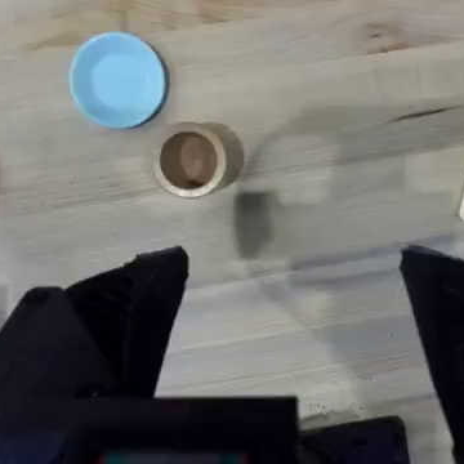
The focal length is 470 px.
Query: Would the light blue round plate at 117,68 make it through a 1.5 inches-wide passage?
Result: no
